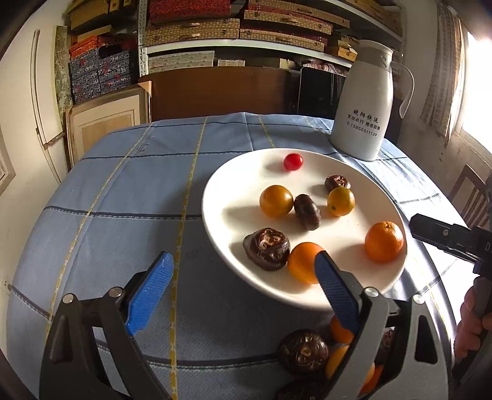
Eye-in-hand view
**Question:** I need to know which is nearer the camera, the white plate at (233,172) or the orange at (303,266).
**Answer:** The orange

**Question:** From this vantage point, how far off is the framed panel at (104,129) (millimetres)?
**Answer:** Around 854 mm

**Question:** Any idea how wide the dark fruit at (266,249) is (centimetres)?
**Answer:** Around 3.9 cm

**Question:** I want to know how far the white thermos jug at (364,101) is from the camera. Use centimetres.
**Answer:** Around 30.8 cm

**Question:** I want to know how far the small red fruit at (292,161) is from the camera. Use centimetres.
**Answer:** Around 27.8 cm

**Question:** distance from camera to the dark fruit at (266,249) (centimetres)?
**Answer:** Around 16.0 cm

